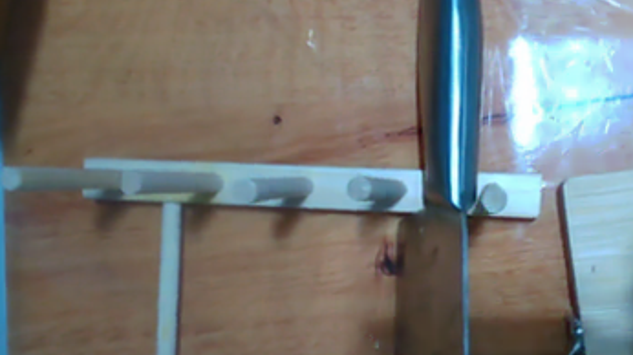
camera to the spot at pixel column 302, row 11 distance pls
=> Depth: 14.9 inches.
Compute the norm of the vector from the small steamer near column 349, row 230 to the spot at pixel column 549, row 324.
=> I don't see any small steamer in this image.
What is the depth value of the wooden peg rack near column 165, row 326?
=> About 15.0 inches from the camera.
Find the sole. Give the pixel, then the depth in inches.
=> This photo doesn't show any sole.
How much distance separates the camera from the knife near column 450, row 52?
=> About 12.3 inches from the camera.
